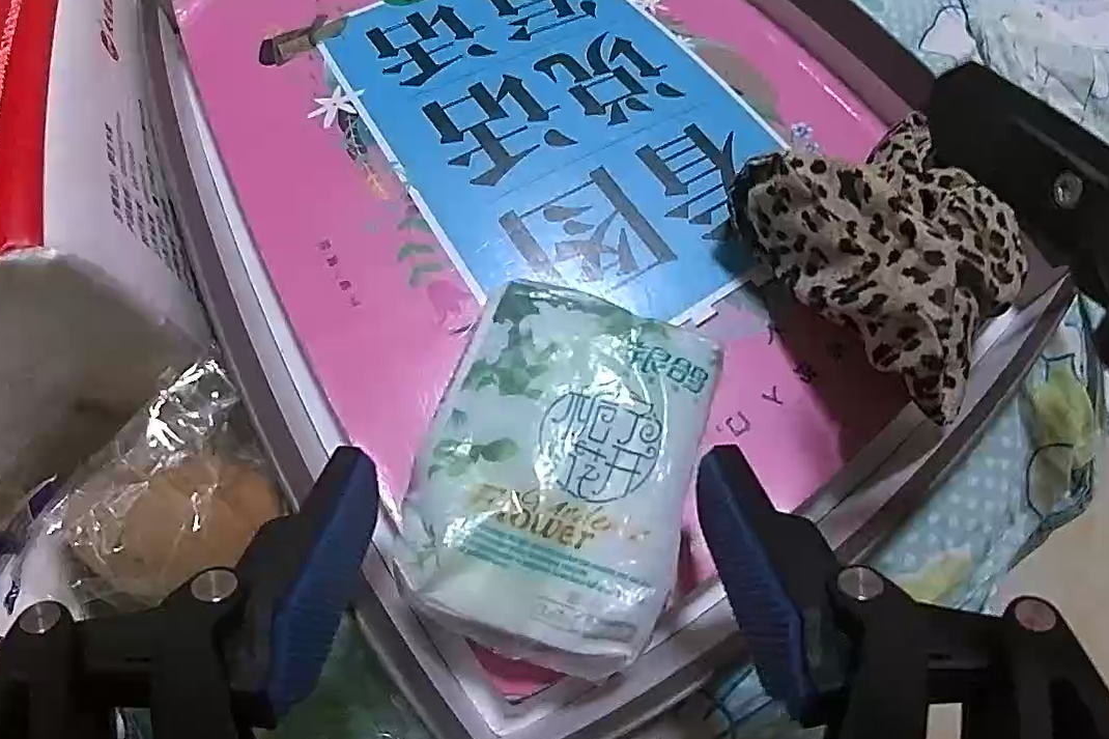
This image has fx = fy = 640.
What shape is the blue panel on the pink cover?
Rectangular
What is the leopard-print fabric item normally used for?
It is normally used for tying back hair.
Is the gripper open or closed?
The gripper is open.
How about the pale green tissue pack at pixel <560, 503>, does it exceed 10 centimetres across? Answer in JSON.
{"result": false}
